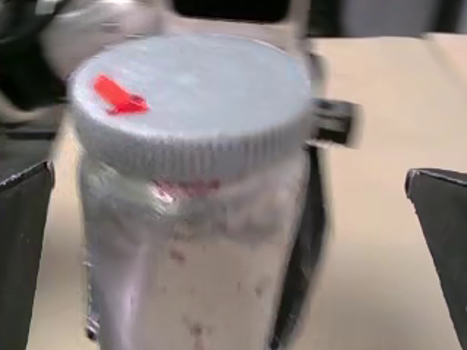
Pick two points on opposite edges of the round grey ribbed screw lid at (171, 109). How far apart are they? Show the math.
True size ≈ 4.3 cm
Endpoints: (72, 109), (312, 109)
Apparent size = 312 − 72 = 240 px
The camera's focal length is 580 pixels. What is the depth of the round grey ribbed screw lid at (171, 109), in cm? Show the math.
Distance = focal length × true size / apparent size = 580 × 4.3 / 240 = 10.4 cm
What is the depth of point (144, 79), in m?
0.11
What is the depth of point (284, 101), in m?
0.10
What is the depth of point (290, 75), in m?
0.11
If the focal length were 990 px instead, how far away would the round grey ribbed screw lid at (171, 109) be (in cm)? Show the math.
Distance = focal length × true size / apparent size = 990 × 4.3 / 240 = 17.7 cm
